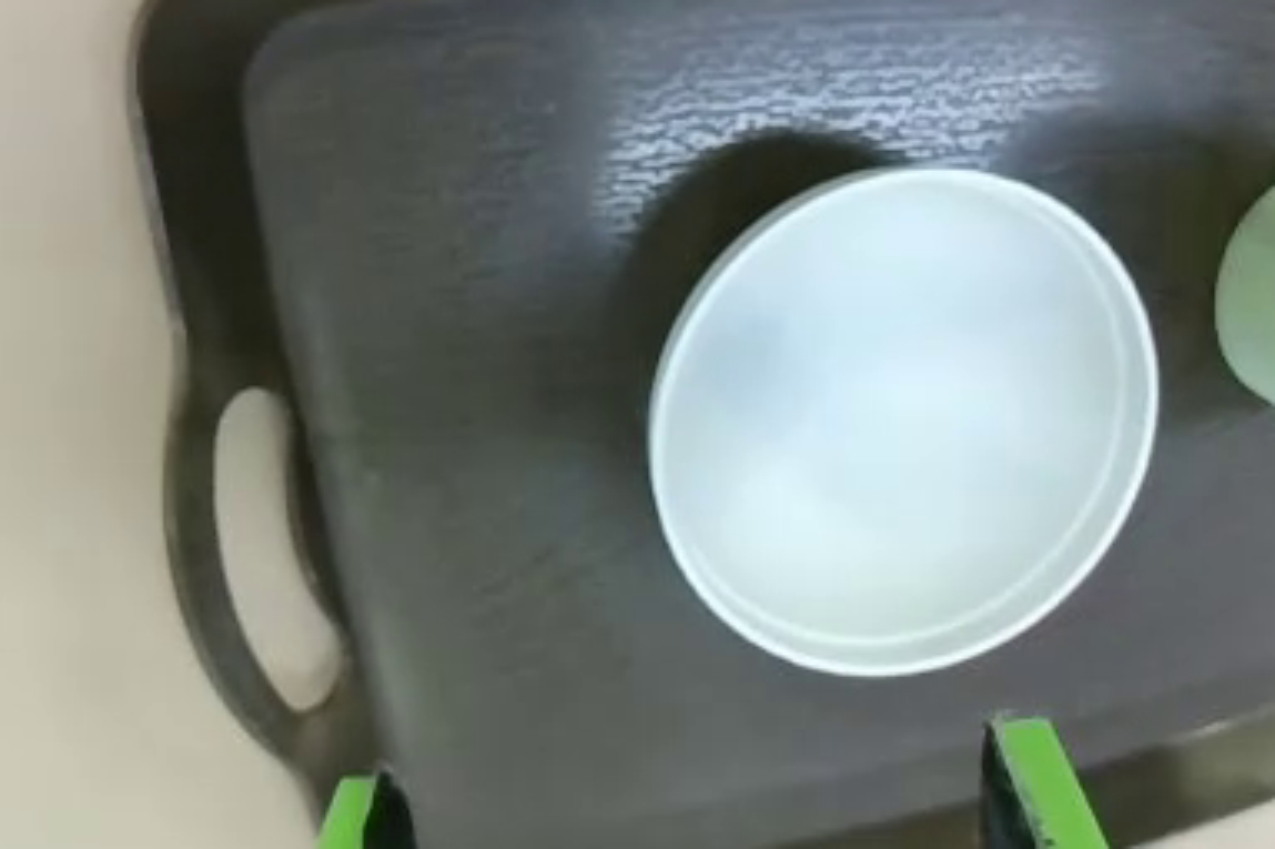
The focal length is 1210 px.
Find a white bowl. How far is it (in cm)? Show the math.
Location: (903, 411)
Endpoints: (902, 171), (902, 674)
Size in the image = 674 − 171 = 503 px
Actual size ≈ 12.8 cm
Distance from the camera = focal length × actual size / size in the image = 1210 × 12.8 / 503 = 30.8 cm
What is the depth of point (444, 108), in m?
0.266
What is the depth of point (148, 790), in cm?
29.6
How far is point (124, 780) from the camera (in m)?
0.294
